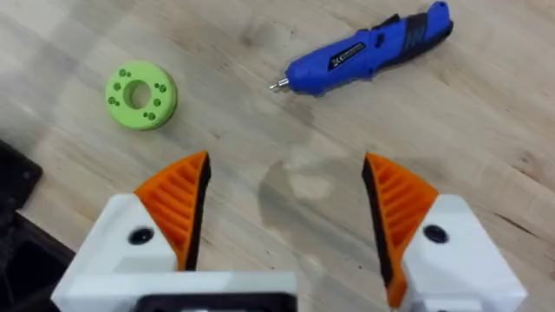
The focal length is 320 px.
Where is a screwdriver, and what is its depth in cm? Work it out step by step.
Position in the image: (364, 50)
Edges: (288, 88), (448, 16)
Span in pixels = √((448 - 288)² + (88 - 16)²) = 175 px
True span ≈ 20.3 cm
Distance from the camera = focal length × true span / span in pixels = 320 × 20.3 / 175 = 37.1 cm
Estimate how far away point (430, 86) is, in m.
0.40
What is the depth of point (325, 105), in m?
0.41
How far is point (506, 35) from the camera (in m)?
0.40
